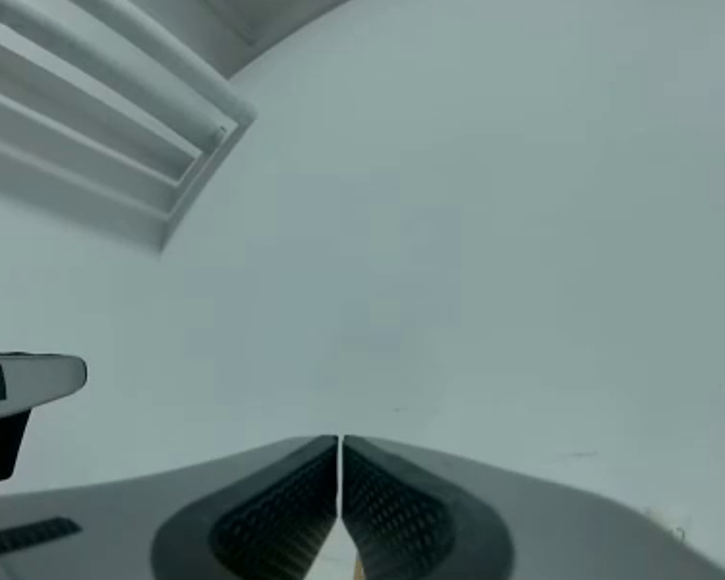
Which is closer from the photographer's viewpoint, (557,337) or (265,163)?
(557,337)

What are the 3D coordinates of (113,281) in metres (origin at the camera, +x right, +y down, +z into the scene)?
(-0.875, -0.034, 0.823)

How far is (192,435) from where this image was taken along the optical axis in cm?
65.4

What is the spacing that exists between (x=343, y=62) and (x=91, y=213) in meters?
0.994

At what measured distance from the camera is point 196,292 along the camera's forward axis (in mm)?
783

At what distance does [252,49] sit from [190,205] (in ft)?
3.910

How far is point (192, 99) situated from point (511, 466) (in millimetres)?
1362

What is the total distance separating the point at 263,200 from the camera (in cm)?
73.2

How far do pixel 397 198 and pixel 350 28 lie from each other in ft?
2.454

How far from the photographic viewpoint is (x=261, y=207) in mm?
730

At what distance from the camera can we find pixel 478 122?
0.500 meters

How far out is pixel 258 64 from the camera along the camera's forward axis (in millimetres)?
1032

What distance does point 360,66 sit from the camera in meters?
0.701

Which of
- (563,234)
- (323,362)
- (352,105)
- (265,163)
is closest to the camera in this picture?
(563,234)

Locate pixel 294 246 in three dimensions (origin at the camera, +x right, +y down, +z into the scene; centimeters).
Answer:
(-15.1, -9.8, 63.7)

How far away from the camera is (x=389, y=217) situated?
0.542m

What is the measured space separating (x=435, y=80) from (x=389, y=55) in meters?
0.202

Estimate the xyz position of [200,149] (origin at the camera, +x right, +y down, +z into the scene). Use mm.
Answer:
(-623, -551, 973)

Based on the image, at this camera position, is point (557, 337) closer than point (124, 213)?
Yes

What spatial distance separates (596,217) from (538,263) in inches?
4.63

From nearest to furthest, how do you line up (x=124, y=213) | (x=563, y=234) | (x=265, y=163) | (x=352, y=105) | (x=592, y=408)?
(x=592, y=408)
(x=563, y=234)
(x=352, y=105)
(x=265, y=163)
(x=124, y=213)

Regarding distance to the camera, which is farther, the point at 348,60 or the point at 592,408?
the point at 348,60

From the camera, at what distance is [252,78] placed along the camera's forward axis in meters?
1.012
